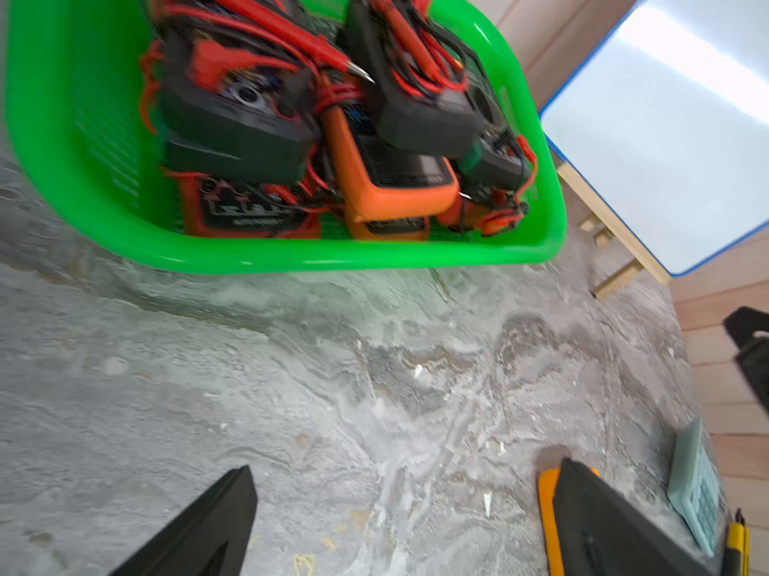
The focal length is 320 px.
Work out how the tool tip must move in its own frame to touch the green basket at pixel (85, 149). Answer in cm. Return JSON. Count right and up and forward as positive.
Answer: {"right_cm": -14.4, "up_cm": 7.8, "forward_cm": 9.5}
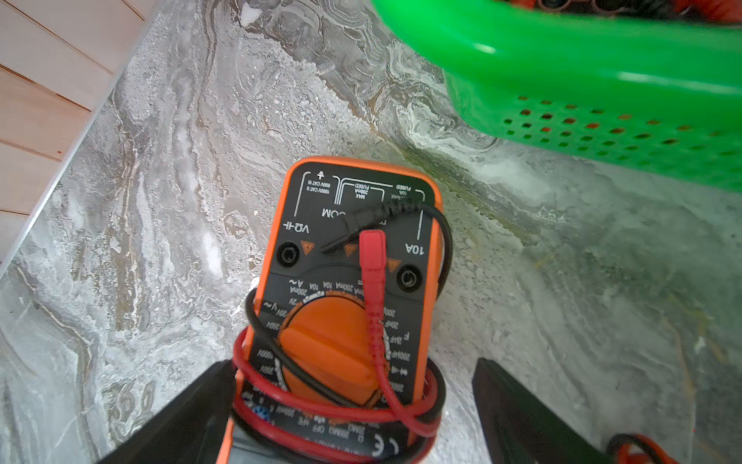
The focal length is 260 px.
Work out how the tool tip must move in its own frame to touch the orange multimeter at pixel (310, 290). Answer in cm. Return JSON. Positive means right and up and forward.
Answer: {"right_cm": -2.0, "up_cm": 1.9, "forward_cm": 2.3}
